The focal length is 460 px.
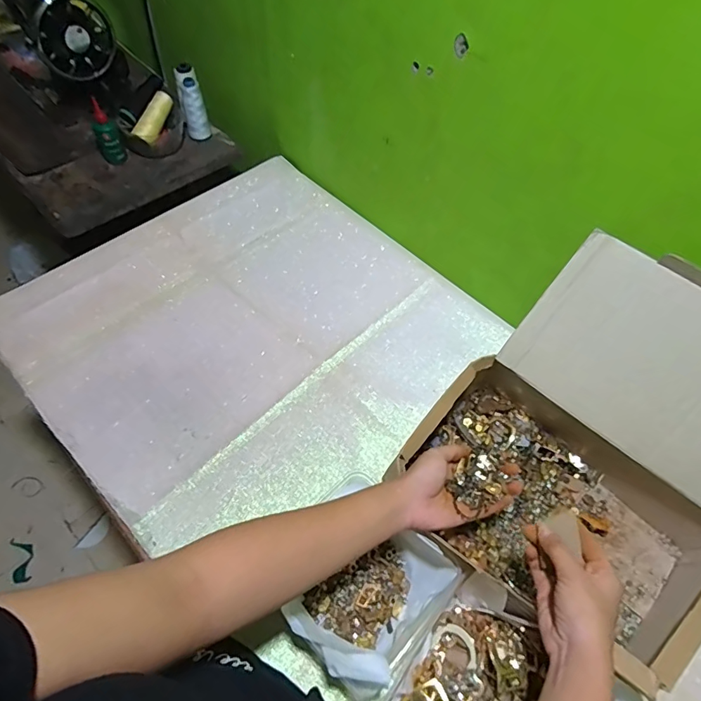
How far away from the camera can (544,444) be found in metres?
0.608

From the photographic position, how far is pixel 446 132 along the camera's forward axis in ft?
2.131

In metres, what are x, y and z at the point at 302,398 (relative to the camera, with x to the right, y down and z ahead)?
(-0.069, 0.068, 0.661)

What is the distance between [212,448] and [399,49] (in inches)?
23.18

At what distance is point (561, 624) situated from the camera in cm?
37.3

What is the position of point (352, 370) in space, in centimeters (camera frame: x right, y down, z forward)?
(0.3, 3.0, 69.3)

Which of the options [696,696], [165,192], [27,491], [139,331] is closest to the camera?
[696,696]

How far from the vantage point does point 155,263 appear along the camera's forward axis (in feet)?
2.563

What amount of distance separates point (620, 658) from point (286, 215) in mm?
785

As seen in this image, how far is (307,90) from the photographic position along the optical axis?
2.569 ft

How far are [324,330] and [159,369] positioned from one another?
0.825ft

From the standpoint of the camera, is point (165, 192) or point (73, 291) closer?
point (73, 291)

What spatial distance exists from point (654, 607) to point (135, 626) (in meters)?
0.557

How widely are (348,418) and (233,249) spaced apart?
0.379 meters

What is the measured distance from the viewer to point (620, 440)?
527 millimetres

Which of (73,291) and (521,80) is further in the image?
(73,291)

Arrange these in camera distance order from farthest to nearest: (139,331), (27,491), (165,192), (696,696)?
(27,491), (165,192), (139,331), (696,696)

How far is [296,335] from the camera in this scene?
72.0 cm

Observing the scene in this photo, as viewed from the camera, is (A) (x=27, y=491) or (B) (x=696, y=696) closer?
(B) (x=696, y=696)

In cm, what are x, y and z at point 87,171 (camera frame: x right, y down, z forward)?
(-52.2, -35.6, 91.7)

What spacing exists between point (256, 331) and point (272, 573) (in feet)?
1.366

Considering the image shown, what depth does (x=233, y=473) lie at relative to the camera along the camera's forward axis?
0.595 m

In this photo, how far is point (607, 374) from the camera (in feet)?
1.777
